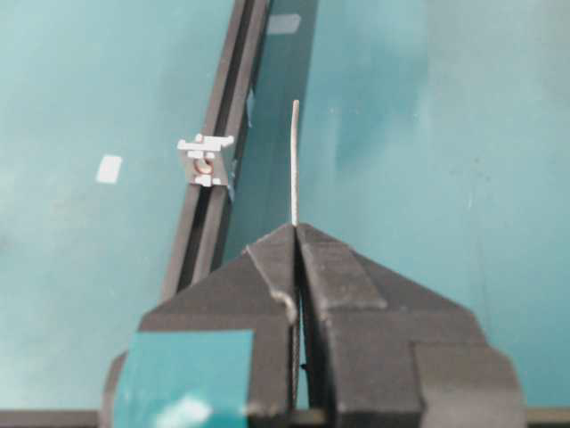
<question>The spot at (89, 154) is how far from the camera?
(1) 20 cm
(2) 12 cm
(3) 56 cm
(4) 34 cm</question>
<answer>4</answer>
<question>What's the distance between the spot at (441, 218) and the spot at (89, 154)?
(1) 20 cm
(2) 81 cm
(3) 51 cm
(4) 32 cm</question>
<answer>1</answer>
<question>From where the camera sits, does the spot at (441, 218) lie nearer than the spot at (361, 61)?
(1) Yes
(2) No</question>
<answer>1</answer>
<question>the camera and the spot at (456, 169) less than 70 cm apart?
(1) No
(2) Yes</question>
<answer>2</answer>
